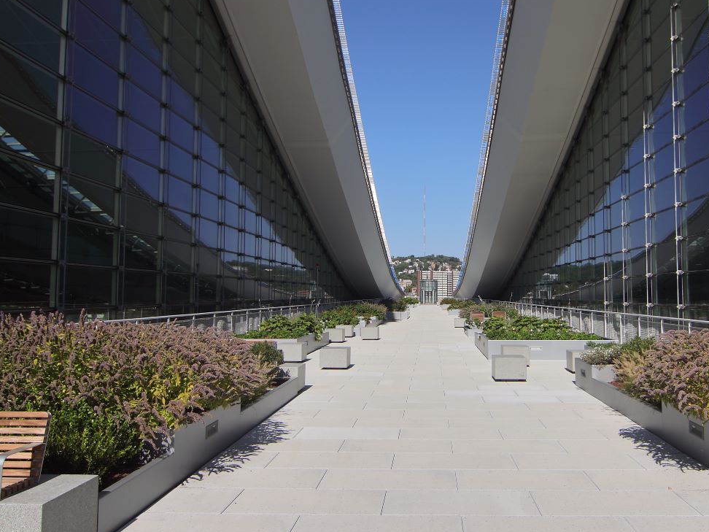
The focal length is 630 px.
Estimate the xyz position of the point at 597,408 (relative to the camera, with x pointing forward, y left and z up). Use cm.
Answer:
(976, -389, -227)

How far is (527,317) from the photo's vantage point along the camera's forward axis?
1917 cm

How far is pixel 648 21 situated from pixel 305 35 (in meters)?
10.7

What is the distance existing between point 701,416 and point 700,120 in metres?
11.1

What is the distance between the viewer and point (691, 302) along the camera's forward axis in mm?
14659

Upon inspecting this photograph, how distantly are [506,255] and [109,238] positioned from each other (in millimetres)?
31623

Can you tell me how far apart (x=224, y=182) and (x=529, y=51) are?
452 inches

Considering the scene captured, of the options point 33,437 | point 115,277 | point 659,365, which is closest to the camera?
point 33,437

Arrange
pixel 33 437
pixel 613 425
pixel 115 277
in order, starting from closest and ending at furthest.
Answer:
pixel 33 437
pixel 613 425
pixel 115 277

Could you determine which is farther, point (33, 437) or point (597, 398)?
point (597, 398)

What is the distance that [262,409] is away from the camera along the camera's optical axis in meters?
9.21

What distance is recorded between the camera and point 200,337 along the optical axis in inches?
334

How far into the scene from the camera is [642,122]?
1846cm

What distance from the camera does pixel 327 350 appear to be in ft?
50.4

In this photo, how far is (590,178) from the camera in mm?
24321

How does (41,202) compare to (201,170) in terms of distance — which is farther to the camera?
(201,170)

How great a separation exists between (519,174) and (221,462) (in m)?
25.1

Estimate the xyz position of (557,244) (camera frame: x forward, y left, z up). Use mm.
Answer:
(30637, -10181, 1063)

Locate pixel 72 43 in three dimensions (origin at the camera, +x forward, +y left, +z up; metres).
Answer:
(13.40, 5.58, 4.48)

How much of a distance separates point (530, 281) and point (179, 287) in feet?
82.4

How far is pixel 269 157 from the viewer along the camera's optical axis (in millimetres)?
27762

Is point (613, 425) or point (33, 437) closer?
point (33, 437)

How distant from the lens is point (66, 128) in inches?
515
